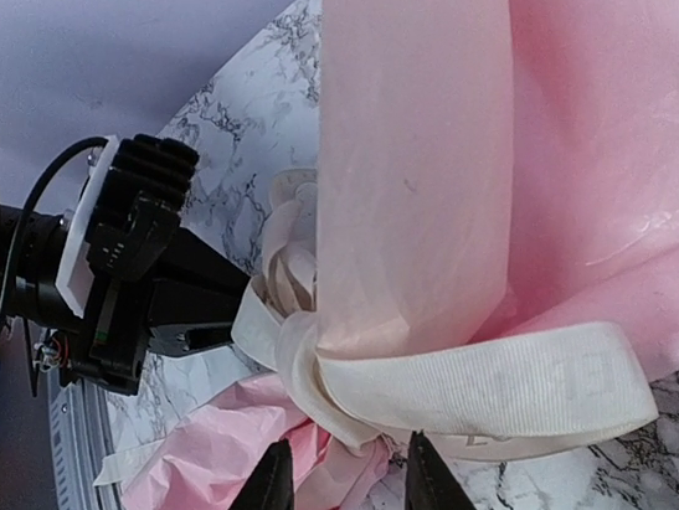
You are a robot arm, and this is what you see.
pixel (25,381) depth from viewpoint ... 45.0 cm.
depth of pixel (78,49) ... 44.5 cm.
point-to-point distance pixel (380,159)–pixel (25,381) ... 59.0 cm.
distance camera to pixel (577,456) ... 14.1 cm.
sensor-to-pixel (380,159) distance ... 9.4 cm.
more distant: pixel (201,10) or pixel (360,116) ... Pixel (201,10).
